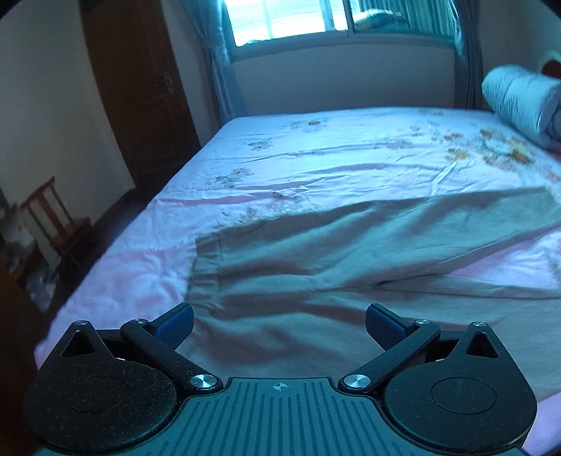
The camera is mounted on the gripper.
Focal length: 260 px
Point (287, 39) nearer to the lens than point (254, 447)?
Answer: No
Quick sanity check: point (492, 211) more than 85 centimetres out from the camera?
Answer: No
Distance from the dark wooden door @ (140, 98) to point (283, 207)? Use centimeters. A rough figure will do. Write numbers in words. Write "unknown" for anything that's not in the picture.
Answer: One hundred ninety-six centimetres
